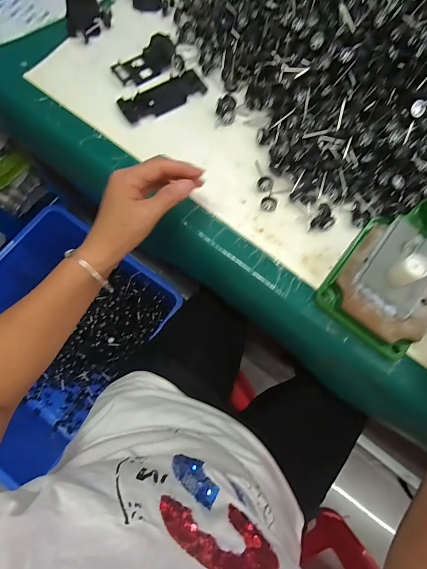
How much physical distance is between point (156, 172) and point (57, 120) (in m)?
0.24

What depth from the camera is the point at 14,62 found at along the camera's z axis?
1.465 ft

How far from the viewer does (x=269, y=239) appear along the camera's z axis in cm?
39.1

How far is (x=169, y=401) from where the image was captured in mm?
430

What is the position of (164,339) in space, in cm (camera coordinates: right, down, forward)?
(-9.1, 10.3, 57.9)

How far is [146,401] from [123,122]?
381 mm

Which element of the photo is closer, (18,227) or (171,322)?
(171,322)

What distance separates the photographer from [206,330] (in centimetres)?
60.2

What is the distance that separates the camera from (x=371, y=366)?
36.3 centimetres

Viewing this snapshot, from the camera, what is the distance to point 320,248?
390 mm

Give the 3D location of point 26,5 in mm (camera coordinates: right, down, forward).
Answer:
(-284, -423, 471)

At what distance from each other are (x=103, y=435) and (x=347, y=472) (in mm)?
1215

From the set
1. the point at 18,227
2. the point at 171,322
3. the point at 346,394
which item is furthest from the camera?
the point at 18,227

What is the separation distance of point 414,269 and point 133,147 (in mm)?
367

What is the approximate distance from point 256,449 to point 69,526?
0.940 feet

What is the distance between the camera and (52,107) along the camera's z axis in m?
0.43

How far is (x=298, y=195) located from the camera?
39.5 centimetres

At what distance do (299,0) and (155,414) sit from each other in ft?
1.95

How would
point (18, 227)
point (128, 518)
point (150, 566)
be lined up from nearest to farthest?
point (150, 566) → point (128, 518) → point (18, 227)

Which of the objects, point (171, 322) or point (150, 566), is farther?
point (171, 322)

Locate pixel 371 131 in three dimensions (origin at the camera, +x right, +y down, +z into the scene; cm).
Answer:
(19.9, -19.3, 39.2)

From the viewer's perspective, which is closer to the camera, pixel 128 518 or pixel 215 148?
pixel 128 518

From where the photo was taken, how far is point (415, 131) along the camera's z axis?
1.224ft
